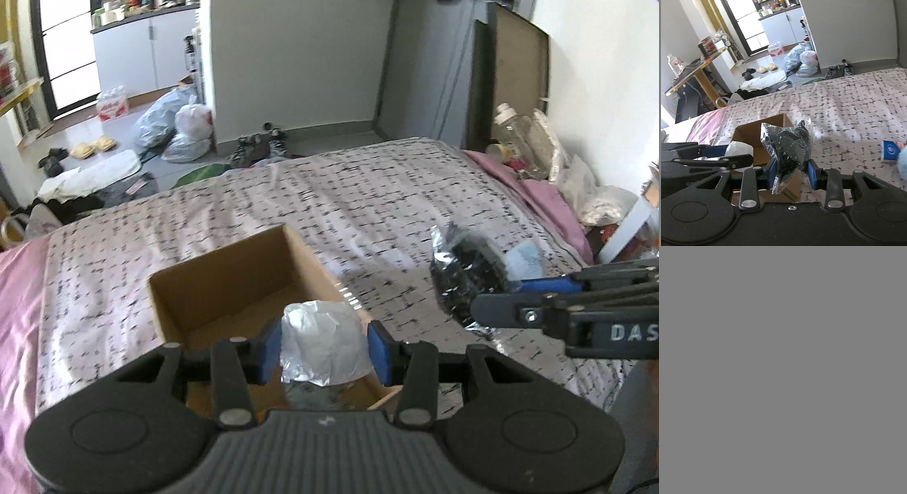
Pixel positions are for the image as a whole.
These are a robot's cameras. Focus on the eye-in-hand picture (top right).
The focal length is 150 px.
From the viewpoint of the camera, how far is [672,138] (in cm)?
79.8

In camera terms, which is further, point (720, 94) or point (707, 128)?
point (720, 94)

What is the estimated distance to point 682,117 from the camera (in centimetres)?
120.7

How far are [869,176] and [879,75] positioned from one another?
0.543m

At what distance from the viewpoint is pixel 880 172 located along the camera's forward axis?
0.857 ft

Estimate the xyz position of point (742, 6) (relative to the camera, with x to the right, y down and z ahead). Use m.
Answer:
(-0.899, -2.423, 2.260)

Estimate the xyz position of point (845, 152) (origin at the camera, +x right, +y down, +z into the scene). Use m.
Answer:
(0.149, 0.070, 0.328)

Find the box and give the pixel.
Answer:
[759,132]

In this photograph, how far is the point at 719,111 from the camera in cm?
73.1

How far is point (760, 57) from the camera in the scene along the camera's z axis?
8.970ft

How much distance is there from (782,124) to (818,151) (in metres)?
0.118

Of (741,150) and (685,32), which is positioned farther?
(685,32)

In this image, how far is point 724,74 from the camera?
1.704 m

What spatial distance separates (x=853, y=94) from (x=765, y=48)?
9.827 ft

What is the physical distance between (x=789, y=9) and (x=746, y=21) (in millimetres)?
1084

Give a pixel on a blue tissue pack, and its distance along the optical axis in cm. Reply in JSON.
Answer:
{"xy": [889, 151], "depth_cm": 26.2}

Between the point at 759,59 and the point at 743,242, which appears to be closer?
the point at 743,242

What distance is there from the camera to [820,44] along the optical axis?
1277mm

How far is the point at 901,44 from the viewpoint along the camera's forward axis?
962mm
